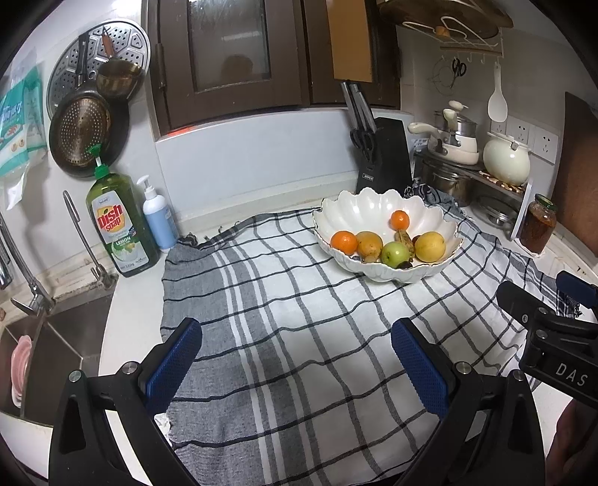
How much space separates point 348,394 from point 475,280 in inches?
12.64

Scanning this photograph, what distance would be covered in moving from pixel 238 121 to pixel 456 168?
0.586 metres

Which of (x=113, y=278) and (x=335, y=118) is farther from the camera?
(x=335, y=118)

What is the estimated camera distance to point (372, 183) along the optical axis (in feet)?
1.872

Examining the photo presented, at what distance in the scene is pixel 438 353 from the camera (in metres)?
0.072

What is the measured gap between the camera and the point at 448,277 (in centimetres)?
35.5

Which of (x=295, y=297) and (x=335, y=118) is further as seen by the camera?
(x=335, y=118)

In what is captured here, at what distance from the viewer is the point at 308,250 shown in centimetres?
45.1

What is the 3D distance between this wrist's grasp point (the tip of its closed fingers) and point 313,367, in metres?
0.168

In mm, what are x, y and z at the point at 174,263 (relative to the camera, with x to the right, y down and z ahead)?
(-259, 19, 440)

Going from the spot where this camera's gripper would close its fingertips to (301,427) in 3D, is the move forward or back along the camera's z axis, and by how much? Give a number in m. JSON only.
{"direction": "forward", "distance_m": 0.068}

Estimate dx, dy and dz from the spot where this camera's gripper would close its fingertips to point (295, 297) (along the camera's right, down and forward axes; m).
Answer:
(-0.002, 0.034, 0.226)

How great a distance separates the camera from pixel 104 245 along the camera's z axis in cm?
36.2

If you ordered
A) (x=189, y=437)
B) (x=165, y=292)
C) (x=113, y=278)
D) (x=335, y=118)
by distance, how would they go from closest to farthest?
(x=189, y=437)
(x=165, y=292)
(x=113, y=278)
(x=335, y=118)

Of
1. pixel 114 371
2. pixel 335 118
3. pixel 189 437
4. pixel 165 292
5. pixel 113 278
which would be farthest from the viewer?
pixel 335 118

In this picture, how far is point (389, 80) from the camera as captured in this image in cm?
57.4

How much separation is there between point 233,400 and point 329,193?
0.568 metres

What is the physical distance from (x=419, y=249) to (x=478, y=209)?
0.436 meters

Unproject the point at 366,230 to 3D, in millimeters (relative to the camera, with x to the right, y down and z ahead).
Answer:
(152, -52, 487)

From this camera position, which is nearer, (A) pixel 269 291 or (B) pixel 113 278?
(A) pixel 269 291

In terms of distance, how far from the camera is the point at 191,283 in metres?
0.396

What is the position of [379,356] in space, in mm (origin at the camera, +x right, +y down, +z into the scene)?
(106, 131, 260)

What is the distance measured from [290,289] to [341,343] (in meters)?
0.126

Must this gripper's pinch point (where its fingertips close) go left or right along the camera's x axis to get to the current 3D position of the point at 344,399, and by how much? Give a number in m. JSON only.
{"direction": "right", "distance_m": 0.055}

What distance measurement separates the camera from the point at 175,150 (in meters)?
0.431

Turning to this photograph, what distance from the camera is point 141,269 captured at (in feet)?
1.423

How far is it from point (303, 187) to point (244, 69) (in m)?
0.358
